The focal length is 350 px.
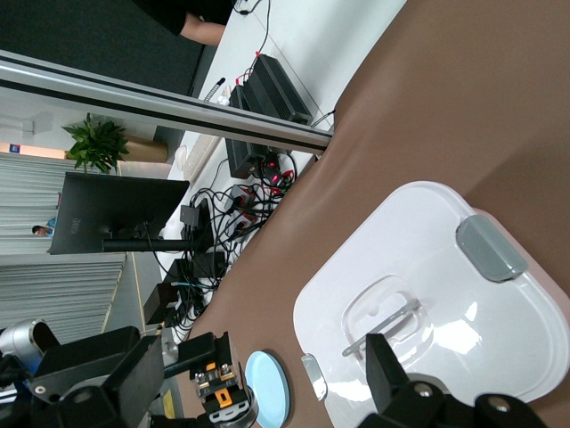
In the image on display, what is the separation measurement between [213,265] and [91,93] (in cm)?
75.1

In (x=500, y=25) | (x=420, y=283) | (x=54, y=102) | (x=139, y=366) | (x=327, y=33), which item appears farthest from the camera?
(x=327, y=33)

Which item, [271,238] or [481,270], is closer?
[481,270]

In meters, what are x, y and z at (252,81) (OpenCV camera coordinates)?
(-0.091, -0.350, 0.901)

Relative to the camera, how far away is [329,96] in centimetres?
74.0

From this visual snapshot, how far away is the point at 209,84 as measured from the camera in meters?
1.258

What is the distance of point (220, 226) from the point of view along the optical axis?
3.630ft

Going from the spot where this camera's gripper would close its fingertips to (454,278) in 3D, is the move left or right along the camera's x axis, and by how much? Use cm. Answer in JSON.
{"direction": "right", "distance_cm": 18.0}

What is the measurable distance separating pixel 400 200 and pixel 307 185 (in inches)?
14.58

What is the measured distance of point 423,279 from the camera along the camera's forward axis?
37.3 cm

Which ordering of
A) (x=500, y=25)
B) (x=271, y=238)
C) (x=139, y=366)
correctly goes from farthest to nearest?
(x=271, y=238) → (x=500, y=25) → (x=139, y=366)

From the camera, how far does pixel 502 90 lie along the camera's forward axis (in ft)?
1.500

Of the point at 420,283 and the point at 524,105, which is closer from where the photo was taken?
the point at 420,283

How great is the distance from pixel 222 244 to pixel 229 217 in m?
0.098

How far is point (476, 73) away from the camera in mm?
486

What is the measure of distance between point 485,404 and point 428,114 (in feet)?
1.715

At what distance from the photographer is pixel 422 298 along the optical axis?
37.4 centimetres

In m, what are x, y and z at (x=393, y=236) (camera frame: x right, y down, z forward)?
(0.125, 0.025, 0.407)

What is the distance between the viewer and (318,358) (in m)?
0.495

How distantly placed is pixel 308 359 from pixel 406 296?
19.9 centimetres

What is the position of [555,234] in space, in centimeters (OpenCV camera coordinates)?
(31.9, 2.2, 40.6)

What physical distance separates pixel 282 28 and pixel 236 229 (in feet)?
1.783

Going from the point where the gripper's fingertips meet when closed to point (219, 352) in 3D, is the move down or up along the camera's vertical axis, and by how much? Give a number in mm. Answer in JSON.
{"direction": "down", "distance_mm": 82}

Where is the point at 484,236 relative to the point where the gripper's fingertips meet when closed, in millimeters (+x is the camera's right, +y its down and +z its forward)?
(196, -40, 156)

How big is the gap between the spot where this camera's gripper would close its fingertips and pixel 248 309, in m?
0.820

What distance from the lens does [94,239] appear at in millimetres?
1125
